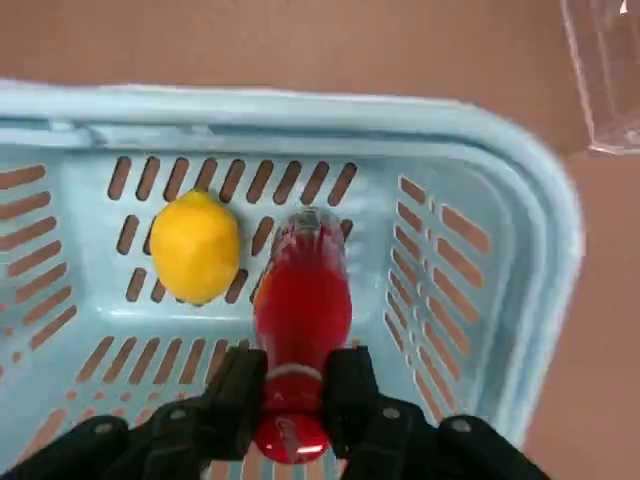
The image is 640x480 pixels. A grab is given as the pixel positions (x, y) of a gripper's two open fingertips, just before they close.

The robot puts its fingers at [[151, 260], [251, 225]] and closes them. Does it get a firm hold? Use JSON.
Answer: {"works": true}

